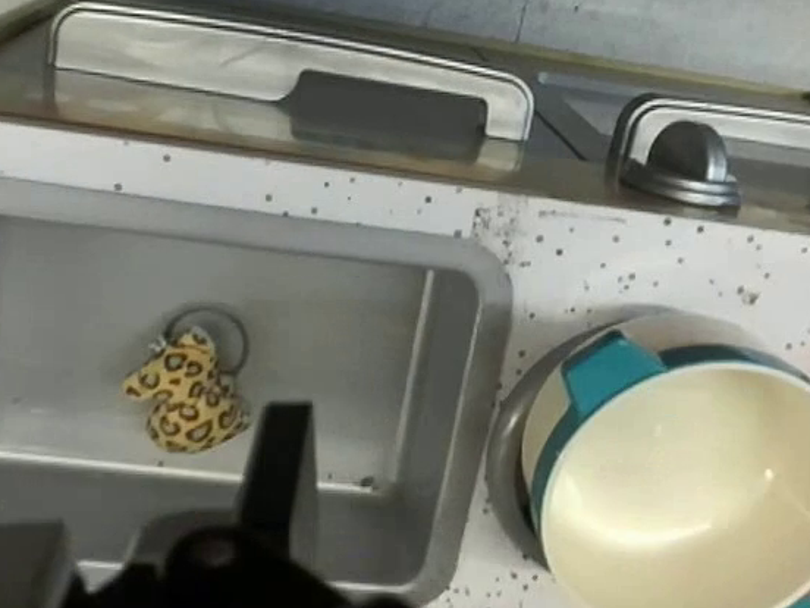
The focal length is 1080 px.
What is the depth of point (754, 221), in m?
0.467
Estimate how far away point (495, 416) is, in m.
0.487
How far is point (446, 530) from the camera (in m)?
0.505
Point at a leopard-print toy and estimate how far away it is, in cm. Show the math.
Location: (198, 416)
Endpoints: (157, 345), (211, 448)
Size in pixels = sqrt((211 - 157)**2 + (448 - 345)**2) = 116 px
True size ~ 5.7 cm
Depth = focal length * true size / size in pixels = 1080 * 5.7 / 116 = 53.1 cm
